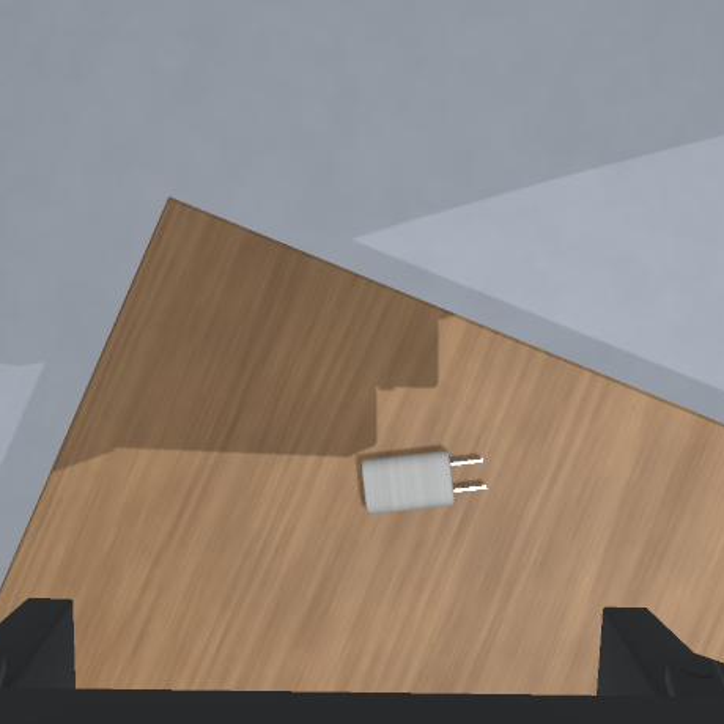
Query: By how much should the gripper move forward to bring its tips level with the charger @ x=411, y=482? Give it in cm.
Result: Approx. 28.6 cm.
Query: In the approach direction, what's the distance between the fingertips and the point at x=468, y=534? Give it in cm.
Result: Approx. 29.7 cm.
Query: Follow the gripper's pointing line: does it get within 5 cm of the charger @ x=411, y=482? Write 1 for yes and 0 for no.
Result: 0
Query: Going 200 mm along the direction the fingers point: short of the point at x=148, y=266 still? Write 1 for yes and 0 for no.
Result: 1
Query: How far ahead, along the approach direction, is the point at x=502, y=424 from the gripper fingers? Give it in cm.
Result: Approx. 30.7 cm.
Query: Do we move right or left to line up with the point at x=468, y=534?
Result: Right.
